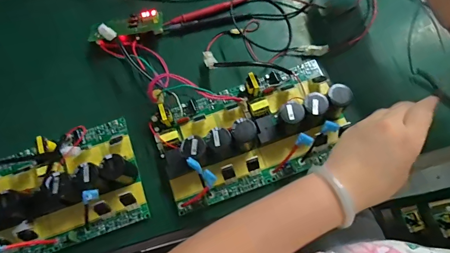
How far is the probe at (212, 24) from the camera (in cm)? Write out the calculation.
Opposite edges: (164, 31), (250, 15)
Real size ≈ 13.2 cm
Size in the image = sqrt((250 - 164)^2 + (31 - 15)^2) = 87 px
Focal length ≈ 310 px
Depth = focal length * real size / size in the image = 310 * 13.2 / 87 = 47.0 cm
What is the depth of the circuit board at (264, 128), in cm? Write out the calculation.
Opposite edges: (159, 156), (352, 95)
Real size ≈ 25.4 cm
Size in the image = sqrt((352 - 159)^2 + (156 - 95)^2) = 202 px
Depth = focal length * real size / size in the image = 310 * 25.4 / 202 = 39.0 cm
